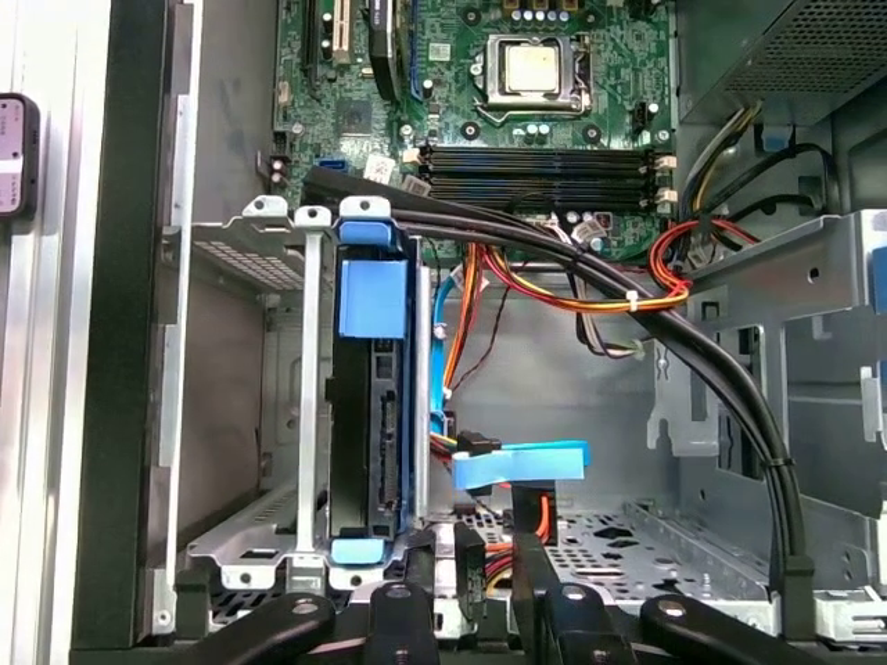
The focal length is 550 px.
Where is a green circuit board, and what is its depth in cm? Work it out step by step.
Position in the image: (337, 121)
Opposite edges: (276, 101), (670, 101)
Apparent span = 670 − 276 = 394 px
Physical span ≈ 24.3 cm
Distance from the camera = focal length × physical span ÷ apparent span = 550 × 24.3 ÷ 394 = 33.9 cm
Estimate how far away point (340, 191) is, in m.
0.261
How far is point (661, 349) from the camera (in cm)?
28.2
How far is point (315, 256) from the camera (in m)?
0.188
